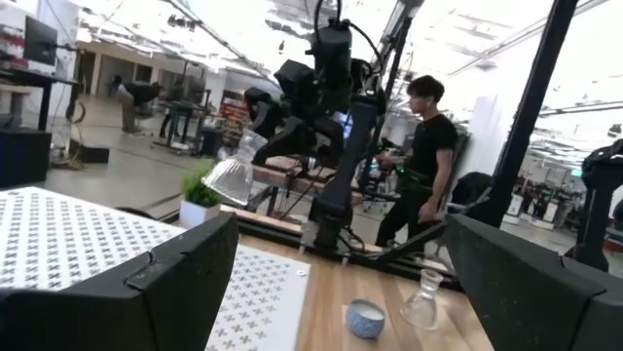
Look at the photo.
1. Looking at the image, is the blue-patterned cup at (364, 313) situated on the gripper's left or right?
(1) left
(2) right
2
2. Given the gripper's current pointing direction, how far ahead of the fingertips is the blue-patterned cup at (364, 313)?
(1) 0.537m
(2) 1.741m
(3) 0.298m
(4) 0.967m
3
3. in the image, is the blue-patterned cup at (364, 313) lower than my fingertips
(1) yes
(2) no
1
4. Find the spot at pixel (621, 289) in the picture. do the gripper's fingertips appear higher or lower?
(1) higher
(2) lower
1
